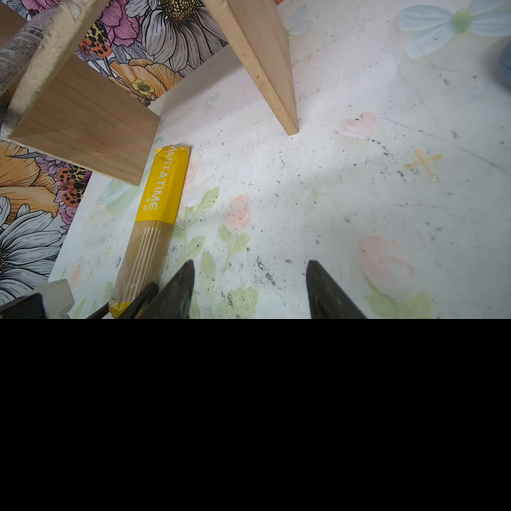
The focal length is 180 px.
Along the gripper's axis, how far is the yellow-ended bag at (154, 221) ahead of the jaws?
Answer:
~6 inches
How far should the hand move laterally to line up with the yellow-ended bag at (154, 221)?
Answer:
Left: 6 inches
